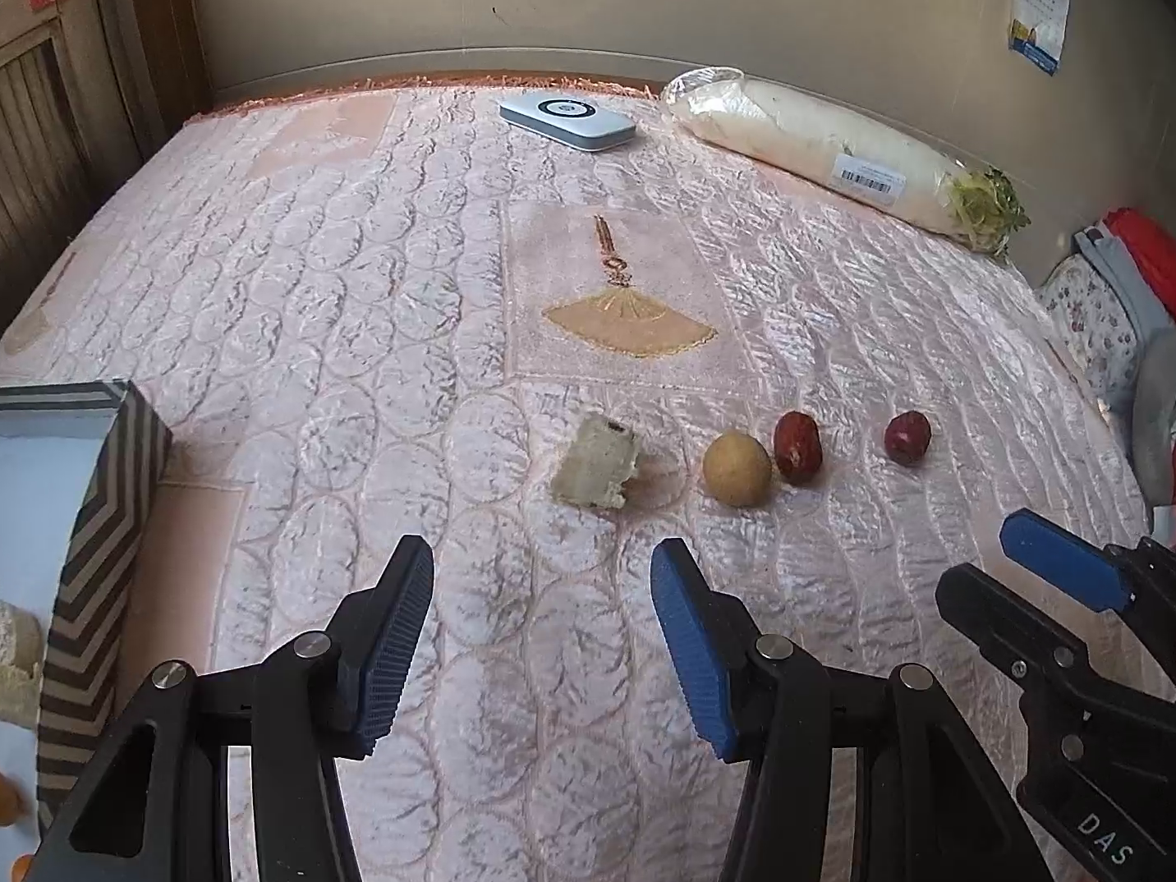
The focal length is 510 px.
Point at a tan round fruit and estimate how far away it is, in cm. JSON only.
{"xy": [735, 466], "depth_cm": 15.5}
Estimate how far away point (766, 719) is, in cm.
6.3
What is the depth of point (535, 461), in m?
0.173
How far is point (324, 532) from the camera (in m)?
0.152
